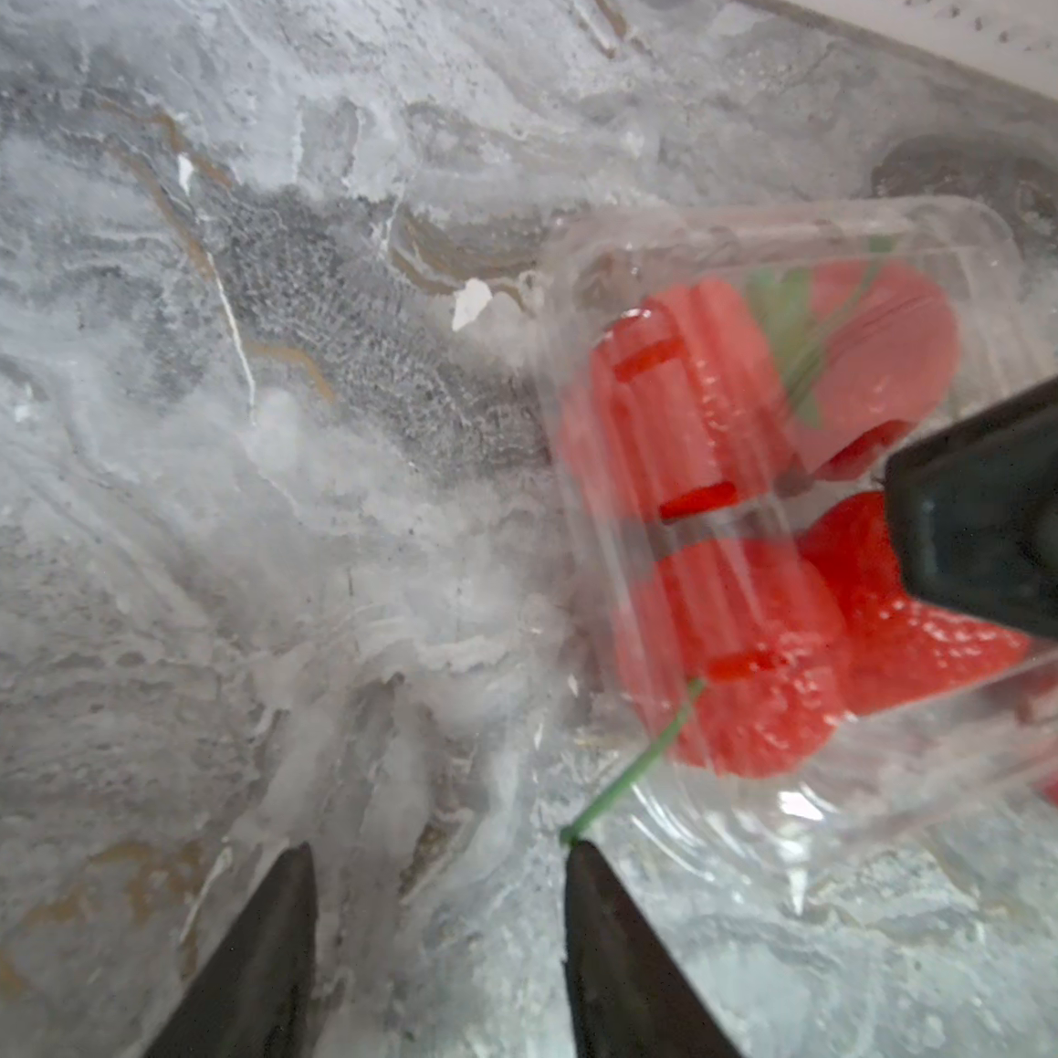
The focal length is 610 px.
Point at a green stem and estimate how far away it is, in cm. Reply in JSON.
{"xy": [645, 759], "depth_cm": 12.0}
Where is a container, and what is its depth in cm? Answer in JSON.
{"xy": [755, 344], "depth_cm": 10.8}
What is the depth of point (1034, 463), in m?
0.068
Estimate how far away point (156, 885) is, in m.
0.101
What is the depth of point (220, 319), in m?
0.118
